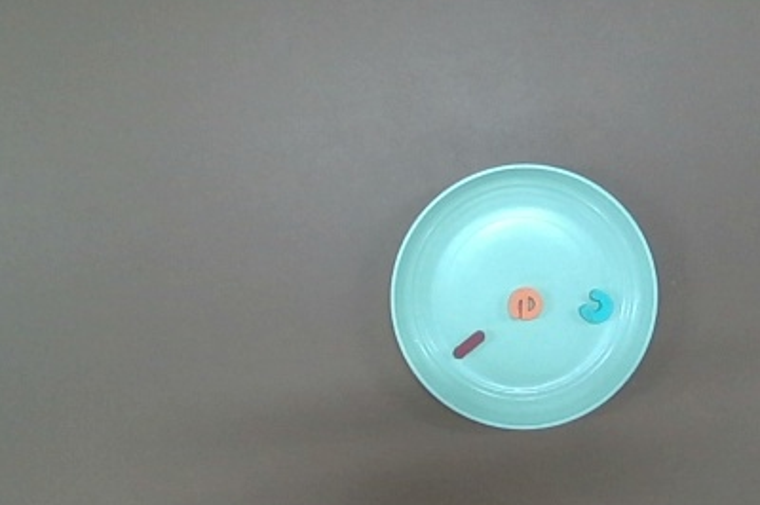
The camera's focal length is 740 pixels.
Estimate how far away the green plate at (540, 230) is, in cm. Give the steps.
Actual size ≈ 19.5 cm
Edge pixels: (392, 297), (656, 297)
Size in pixels = 656 - 392 = 264 px
Distance = focal length * actual size / size in pixels = 740 * 19.5 / 264 = 54.7 cm
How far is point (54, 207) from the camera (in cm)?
56.9
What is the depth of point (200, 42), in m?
0.558
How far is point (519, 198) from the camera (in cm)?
55.4
